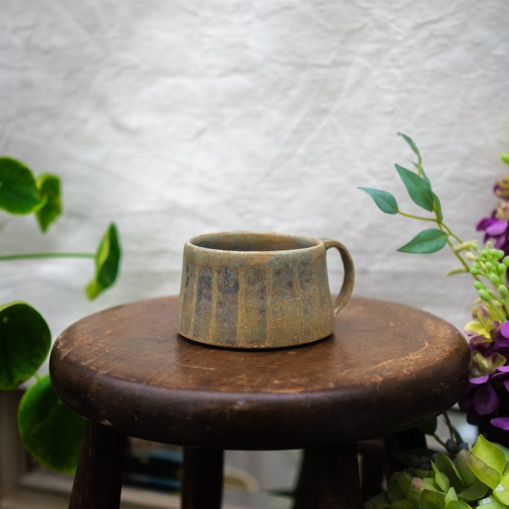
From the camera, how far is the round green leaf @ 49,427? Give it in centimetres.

71.3 cm

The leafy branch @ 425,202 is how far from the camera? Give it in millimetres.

639 mm

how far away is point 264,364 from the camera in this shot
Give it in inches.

21.5 in

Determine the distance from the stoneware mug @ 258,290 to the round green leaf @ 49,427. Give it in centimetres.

26.2 cm

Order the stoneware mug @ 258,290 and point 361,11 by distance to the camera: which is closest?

the stoneware mug @ 258,290

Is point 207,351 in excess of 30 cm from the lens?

yes

